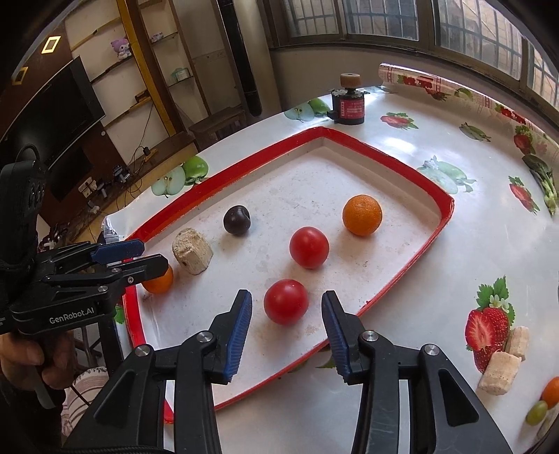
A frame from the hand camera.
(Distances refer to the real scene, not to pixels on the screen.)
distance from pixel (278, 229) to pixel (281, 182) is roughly 0.07 meters
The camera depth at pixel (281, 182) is 0.25 meters.
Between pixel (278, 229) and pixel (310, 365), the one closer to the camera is pixel (310, 365).
